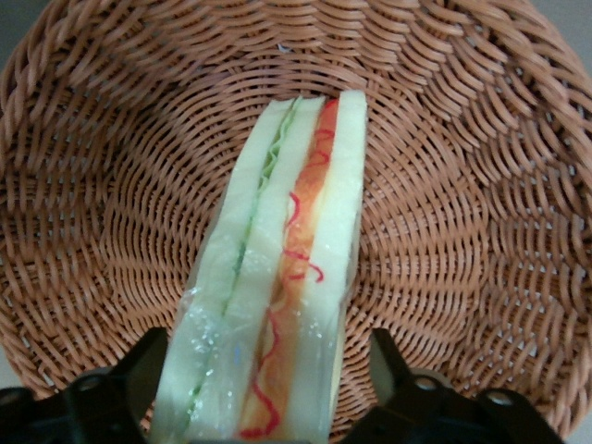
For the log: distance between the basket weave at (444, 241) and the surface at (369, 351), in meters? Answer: 0.084 meters
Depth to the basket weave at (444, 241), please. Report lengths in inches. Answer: 7.4 inches
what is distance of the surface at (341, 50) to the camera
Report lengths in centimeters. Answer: 16.8 centimeters
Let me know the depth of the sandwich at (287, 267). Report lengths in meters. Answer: 0.119 meters
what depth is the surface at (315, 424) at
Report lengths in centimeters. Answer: 10.1 centimeters
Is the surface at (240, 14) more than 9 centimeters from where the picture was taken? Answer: yep
